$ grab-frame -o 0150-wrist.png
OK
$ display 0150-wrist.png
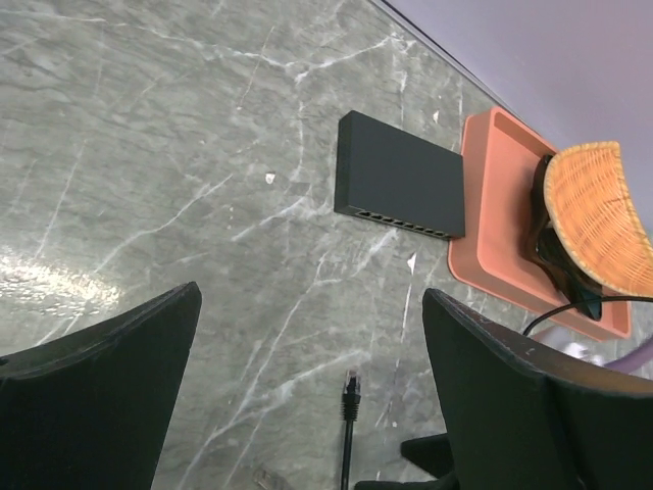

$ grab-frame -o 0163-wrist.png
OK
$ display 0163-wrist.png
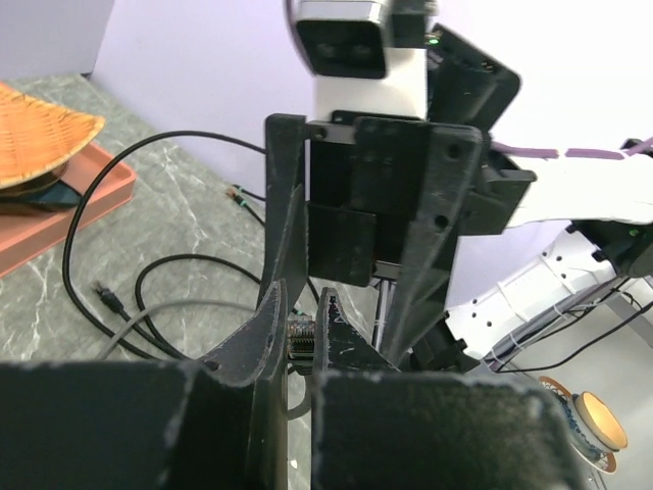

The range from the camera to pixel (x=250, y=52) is 70 cm.
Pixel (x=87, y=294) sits 43 cm from the camera.
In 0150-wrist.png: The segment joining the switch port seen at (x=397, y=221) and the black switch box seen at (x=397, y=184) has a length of 4 cm.
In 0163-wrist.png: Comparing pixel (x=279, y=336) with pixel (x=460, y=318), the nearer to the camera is pixel (x=279, y=336).
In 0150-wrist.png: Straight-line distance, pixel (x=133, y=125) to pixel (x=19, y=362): 27 cm.
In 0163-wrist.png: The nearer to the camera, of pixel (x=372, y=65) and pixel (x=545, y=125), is pixel (x=372, y=65).
